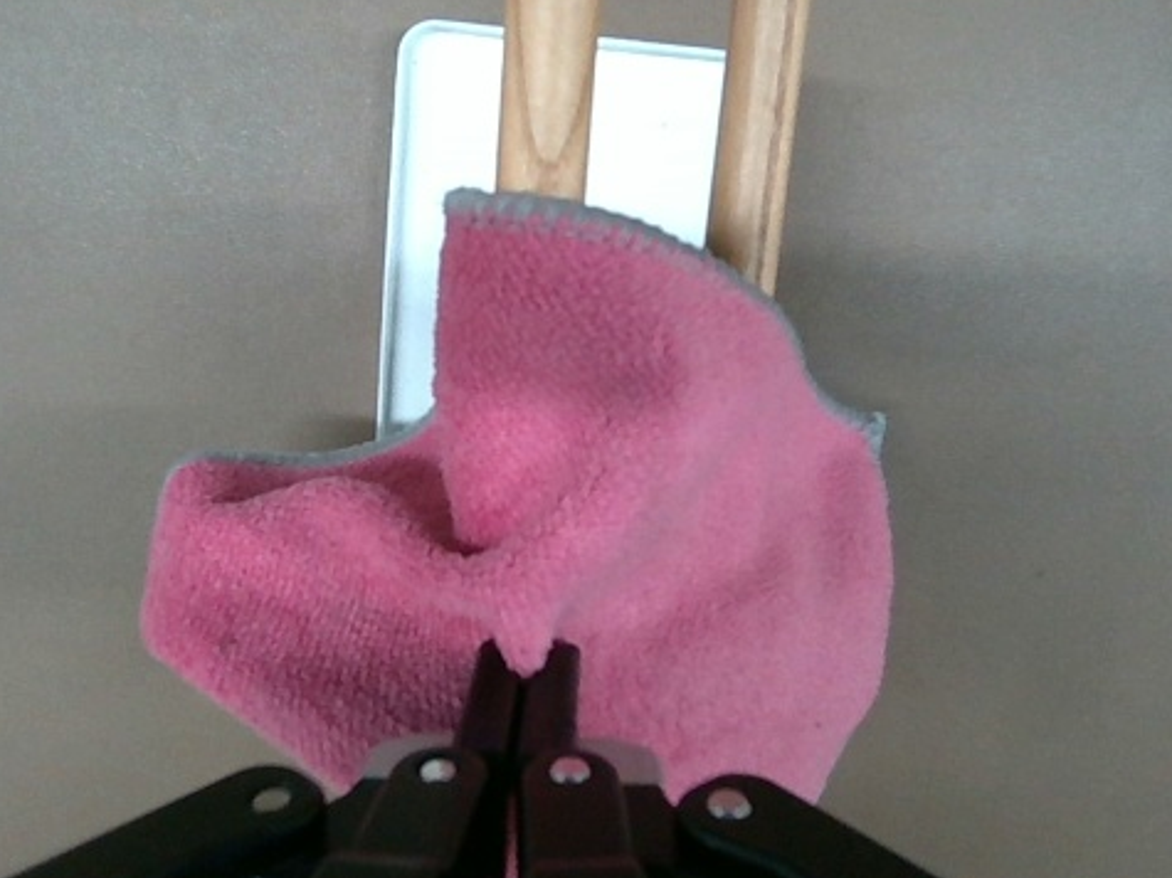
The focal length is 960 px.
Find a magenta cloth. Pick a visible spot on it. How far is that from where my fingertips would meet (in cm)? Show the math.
Where the fingertips would meet: pixel (527, 734), depth ~ 16.4 cm
Magenta cloth: pixel (632, 479), depth ~ 15.2 cm
Ahead = object depth - fingertip depth = 15.2 - 16.4 = -1.2 cm
Right of the fingertips ~ 1.8 cm
Down from the fingertips ~ -4.5 cm
Distance = sqrt(ahead**2 + right**2 + down**2) = sqrt((-1.2)**2 + 1.8**2 + (-4.5)**2) = 5.0 cm
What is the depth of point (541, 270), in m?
0.15
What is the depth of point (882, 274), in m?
0.30
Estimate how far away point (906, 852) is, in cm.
33.2
